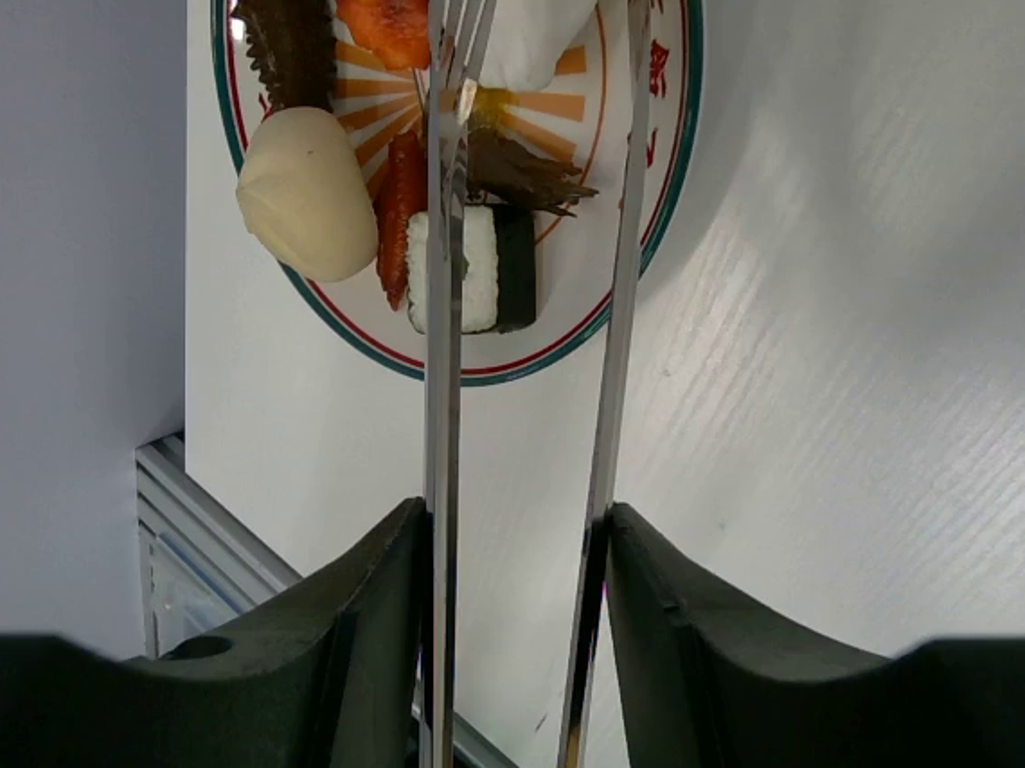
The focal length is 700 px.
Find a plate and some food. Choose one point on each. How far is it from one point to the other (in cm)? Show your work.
Plate: pixel (576, 119), depth ≈ 21.5 cm
Food: pixel (304, 204), depth ≈ 22.7 cm
Gap in the image plane ≈ 9.0 cm
Depth gap = 22.7 − 21.5 = 1.2 cm
Total distance = √(gap in the image plane² + depth gap²) = √(9.0² + 1.2²) = 9.1 cm
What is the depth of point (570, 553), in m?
0.288
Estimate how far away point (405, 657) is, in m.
0.117
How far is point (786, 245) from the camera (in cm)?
19.8
